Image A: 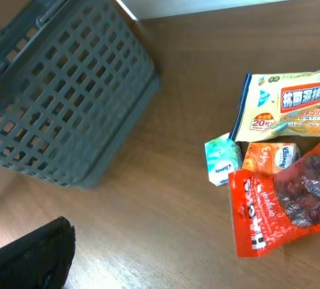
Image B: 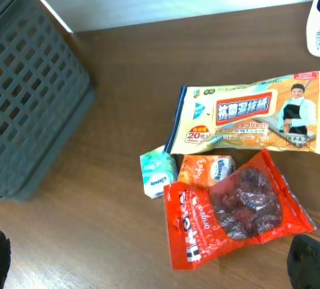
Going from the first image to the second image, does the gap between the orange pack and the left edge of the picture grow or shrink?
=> shrink
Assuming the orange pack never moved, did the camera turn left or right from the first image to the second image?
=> right
